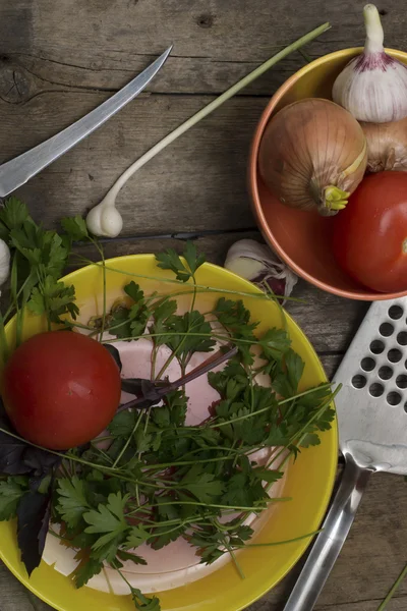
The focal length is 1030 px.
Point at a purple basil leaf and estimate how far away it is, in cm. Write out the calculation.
Position in the image: (33, 526)
Edge pixels: (28, 575), (36, 491)
Apparent span = sqrt((36 - 28)**2 + (575 - 491)**2) = 84 px
Physical span ~ 5.2 cm
Distance = focal length * physical span / apparent span = 1030 * 5.2 / 84 = 63.8 cm
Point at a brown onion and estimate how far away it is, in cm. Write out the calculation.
Position in the image: (313, 156)
Edge pixels: (309, 98), (320, 213)
Apparent span = sqrt((320 - 309)**2 + (213 - 98)**2) = 116 px
Physical span ~ 7.0 cm
Distance = focal length * physical span / apparent span = 1030 * 7.0 / 116 = 62.2 cm
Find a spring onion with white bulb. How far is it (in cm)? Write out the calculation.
Position in the image: (107, 207)
Edge pixels: (89, 225), (327, 23)
Apparent span = sqrt((327 - 89)**2 + (225 - 23)**2) = 312 px
Physical span ~ 20.6 cm
Distance = focal length * physical span / apparent span = 1030 * 20.6 / 312 = 68.0 cm
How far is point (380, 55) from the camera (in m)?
0.630
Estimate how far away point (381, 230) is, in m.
0.633
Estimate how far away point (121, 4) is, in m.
0.687
